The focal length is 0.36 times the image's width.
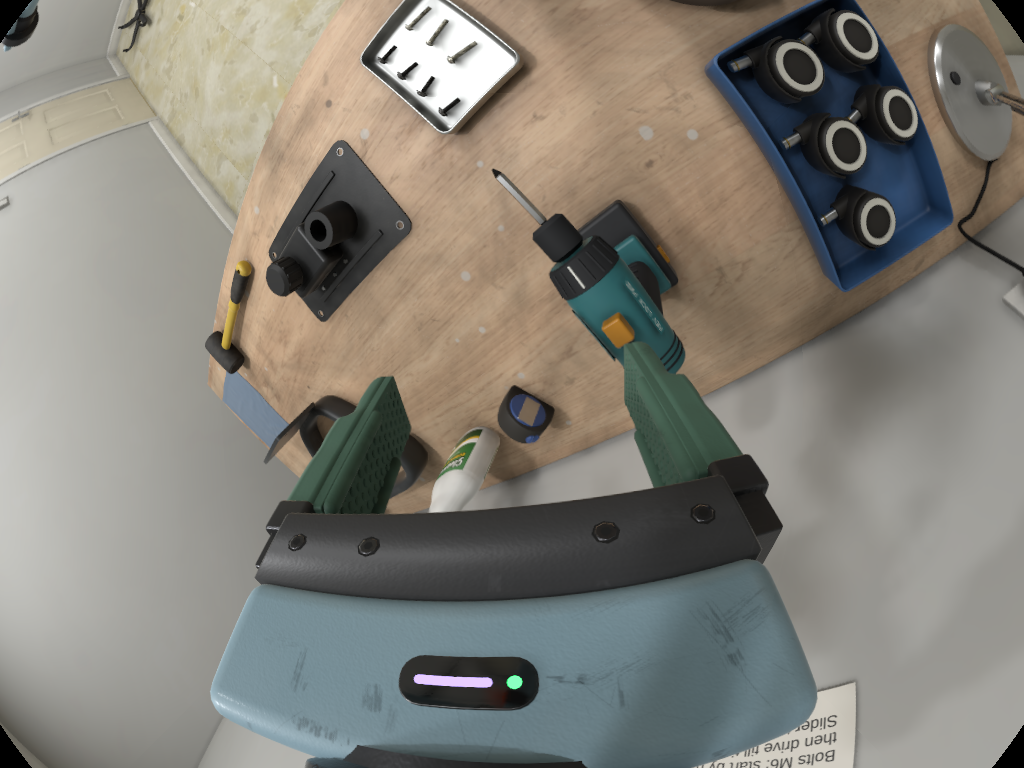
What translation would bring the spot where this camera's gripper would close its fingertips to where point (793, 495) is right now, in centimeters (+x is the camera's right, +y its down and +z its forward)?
(25.3, 9.8, 10.2)

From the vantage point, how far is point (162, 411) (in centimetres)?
100.4

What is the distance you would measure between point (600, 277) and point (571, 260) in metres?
0.020

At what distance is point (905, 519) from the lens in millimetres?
150

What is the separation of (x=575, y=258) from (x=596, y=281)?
1.9 cm

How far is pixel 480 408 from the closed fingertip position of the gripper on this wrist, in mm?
428

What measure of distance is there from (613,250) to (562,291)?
0.143 ft

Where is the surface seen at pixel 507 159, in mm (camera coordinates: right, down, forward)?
(-5, -239, 345)

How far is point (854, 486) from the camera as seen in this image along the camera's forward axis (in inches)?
8.19

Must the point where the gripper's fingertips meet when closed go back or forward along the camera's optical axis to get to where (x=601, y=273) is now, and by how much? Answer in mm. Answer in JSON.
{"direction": "forward", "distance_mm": 58}

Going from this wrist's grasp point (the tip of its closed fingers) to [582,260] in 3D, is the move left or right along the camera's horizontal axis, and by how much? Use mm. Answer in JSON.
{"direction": "right", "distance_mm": 43}

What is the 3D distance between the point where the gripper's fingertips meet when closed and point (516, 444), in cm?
46.0

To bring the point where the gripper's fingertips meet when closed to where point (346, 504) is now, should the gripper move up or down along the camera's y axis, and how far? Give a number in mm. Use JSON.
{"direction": "down", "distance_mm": 34}

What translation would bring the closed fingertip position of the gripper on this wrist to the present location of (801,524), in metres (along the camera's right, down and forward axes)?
(0.245, 0.117, 0.077)

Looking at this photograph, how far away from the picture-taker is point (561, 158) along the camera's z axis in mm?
329

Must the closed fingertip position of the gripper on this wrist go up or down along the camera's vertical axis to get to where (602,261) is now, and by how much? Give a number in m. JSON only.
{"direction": "up", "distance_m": 0.076}

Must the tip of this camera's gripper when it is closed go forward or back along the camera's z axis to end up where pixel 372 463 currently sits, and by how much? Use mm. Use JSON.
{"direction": "back", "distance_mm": 34}

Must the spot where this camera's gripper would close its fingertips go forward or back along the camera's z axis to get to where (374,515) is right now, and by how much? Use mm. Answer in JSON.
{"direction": "back", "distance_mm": 85}

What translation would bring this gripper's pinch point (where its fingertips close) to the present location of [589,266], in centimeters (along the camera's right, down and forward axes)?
(4.7, -7.2, 5.8)

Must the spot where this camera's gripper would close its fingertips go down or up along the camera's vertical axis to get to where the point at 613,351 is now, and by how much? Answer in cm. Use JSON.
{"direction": "up", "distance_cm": 2.4}
